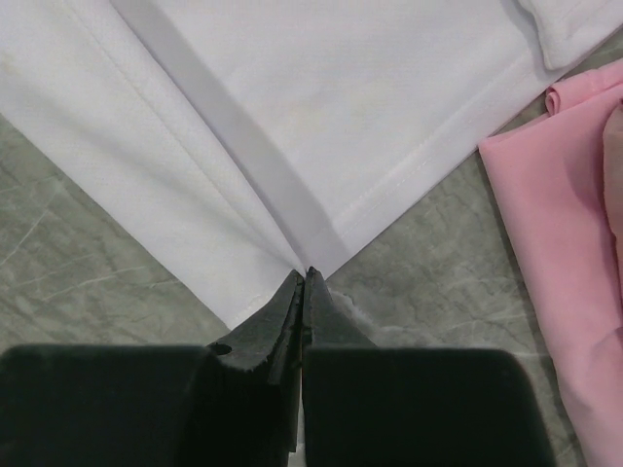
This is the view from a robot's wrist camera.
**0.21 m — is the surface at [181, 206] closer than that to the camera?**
yes

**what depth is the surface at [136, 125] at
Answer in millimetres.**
148 mm

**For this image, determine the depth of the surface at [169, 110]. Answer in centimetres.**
14.6 cm

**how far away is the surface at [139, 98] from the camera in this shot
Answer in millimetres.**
146 mm

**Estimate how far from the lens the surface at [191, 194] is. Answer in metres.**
0.159 m

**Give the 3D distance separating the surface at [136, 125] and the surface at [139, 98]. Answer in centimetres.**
1.0 cm

